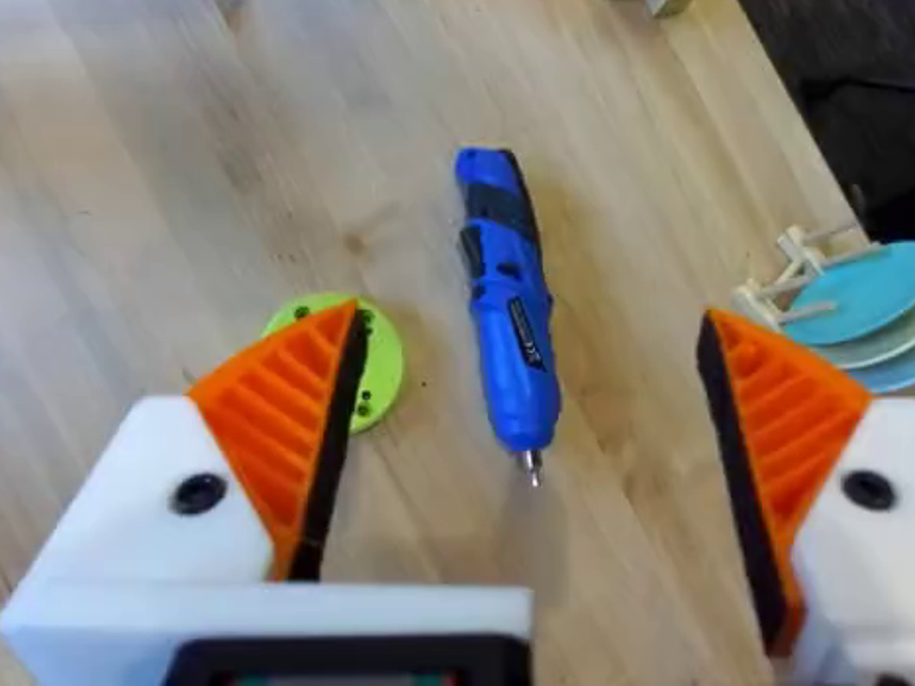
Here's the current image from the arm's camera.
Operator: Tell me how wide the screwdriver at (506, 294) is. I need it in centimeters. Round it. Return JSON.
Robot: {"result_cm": 5}
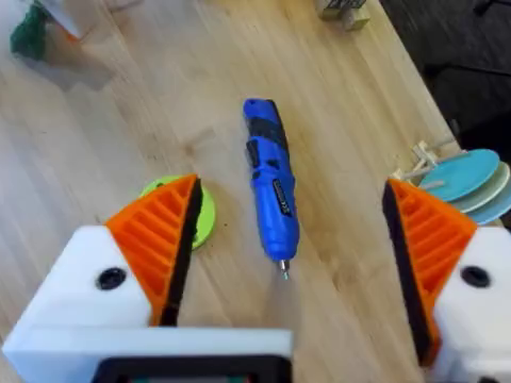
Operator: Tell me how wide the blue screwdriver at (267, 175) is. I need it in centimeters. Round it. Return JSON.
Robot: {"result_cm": 5}
